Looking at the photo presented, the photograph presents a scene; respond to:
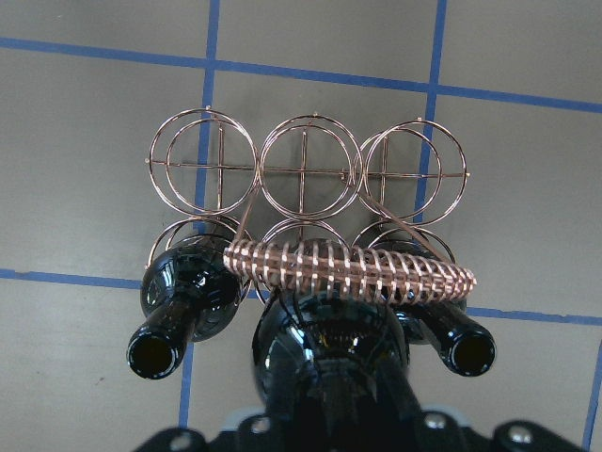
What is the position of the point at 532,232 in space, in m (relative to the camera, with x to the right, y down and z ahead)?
(0.254, 0.010, 0.488)

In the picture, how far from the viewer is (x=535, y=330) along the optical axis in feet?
1.64

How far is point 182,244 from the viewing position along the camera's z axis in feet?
1.05

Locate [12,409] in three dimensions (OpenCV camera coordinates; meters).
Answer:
(-0.326, 0.206, 0.478)

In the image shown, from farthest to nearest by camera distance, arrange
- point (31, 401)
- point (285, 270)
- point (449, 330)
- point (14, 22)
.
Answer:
point (31, 401) → point (14, 22) → point (449, 330) → point (285, 270)

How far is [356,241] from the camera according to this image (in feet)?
1.42

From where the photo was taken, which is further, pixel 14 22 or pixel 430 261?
pixel 14 22

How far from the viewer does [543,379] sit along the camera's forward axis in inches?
19.96

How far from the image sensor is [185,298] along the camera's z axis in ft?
0.88

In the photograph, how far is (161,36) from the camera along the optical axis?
0.45 metres

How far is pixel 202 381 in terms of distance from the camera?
48.7cm

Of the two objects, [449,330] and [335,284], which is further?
[449,330]

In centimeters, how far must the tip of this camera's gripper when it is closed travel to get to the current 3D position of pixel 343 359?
1.2

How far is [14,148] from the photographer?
0.45 metres

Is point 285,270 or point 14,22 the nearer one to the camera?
point 285,270

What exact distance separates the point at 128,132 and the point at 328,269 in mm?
377

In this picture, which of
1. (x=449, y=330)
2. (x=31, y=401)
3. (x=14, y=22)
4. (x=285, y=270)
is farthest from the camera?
(x=31, y=401)

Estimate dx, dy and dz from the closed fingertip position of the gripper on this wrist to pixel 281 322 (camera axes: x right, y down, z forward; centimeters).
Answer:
(-2.2, -1.5, 3.7)

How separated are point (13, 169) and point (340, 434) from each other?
1.552 feet

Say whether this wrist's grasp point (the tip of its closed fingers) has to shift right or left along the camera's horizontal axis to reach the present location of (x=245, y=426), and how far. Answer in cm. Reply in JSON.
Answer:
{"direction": "left", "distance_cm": 2.7}

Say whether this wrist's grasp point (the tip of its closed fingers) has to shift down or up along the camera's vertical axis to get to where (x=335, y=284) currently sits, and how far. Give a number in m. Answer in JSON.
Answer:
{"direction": "up", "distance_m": 0.038}

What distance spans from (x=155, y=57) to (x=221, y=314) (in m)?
0.29

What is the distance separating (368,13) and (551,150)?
250 mm

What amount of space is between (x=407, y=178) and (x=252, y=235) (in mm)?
180

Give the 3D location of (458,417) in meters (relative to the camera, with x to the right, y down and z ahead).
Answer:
(0.177, 0.227, 0.507)

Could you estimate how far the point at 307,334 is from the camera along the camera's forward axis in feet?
0.60

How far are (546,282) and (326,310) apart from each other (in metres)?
0.40
